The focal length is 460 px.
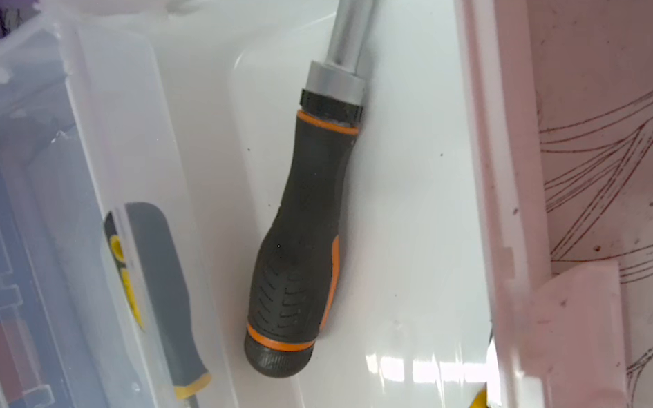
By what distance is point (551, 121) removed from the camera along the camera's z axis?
15.4 cm

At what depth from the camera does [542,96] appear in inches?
6.11

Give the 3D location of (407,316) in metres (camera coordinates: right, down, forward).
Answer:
(0.036, 0.046, 0.197)

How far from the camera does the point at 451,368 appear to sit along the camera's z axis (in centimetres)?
18.7

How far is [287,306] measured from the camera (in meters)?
0.190

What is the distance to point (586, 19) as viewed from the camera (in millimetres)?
145

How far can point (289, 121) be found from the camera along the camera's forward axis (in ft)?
0.723

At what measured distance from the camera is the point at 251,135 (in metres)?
0.235

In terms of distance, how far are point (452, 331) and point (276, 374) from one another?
7.8 centimetres

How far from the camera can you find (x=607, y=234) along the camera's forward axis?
146 mm

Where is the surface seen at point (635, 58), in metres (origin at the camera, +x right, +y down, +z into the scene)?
(0.096, -0.042, 0.137)

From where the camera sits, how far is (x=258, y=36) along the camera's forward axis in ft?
0.716

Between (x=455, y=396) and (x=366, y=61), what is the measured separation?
0.135 metres

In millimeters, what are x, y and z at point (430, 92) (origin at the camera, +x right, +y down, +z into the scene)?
(40, -38, 178)

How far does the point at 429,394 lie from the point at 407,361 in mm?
17

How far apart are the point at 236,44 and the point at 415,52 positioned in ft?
0.274
